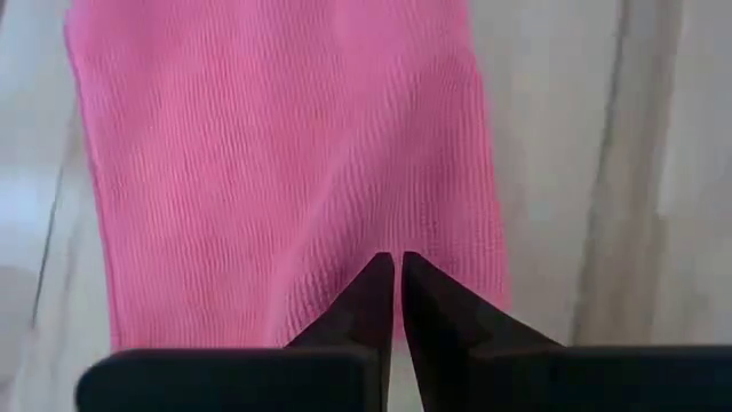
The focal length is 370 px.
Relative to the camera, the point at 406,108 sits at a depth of 0.120 m.
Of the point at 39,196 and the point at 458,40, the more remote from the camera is the point at 39,196.
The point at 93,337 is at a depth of 0.146 m.
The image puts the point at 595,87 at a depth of 0.125 m.
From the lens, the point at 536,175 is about 0.126 m away.
